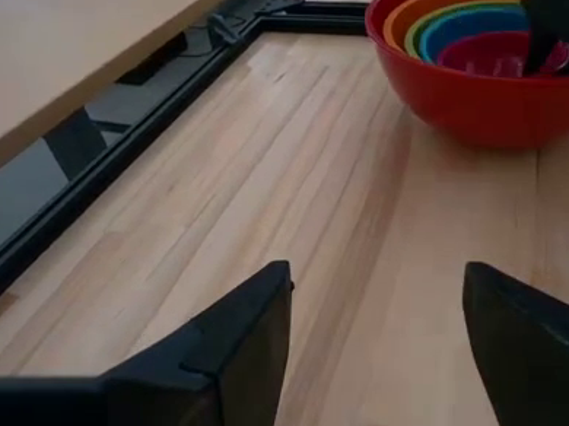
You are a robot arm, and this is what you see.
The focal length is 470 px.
Input: Estimate the left/right move needed to align the gripper with the red bowl near column 508, row 113. Roughly is fine.
Output: Right: 11 cm
Input: How far should I advance the hand so its fingertips are level with the red bowl near column 508, row 113? Roughly is fine.
Output: About 27 cm
